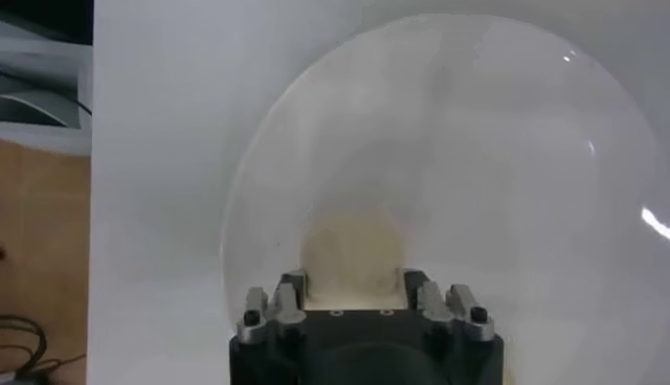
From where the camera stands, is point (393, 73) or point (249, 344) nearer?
point (249, 344)

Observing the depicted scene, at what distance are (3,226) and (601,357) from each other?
1.299m

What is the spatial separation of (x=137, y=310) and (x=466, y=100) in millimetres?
263

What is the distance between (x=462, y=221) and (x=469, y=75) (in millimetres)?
97

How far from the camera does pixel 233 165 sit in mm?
231

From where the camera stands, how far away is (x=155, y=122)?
0.227 metres

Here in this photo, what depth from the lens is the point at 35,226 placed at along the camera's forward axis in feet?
3.076

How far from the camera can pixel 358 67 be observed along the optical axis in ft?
0.721

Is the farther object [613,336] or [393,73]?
[613,336]

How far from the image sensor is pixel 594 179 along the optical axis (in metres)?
0.239

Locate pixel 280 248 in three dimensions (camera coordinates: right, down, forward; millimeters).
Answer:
(-39, 33, 231)

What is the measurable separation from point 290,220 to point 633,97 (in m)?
0.265

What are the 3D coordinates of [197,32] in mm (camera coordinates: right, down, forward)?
(-92, -109, 226)

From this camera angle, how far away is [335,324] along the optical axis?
153 mm

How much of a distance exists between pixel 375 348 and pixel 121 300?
0.187m

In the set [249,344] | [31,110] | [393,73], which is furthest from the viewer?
[31,110]

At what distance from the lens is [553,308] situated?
24.9cm

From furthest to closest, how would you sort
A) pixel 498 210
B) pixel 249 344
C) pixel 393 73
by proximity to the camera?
pixel 498 210 > pixel 393 73 > pixel 249 344

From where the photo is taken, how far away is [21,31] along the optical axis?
25.96 inches

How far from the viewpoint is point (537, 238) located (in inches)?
9.69

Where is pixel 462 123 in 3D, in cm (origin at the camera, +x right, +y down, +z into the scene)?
(8.5, -5.1, 23.5)

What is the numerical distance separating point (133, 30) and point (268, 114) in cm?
10.3

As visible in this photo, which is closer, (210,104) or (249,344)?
(249,344)
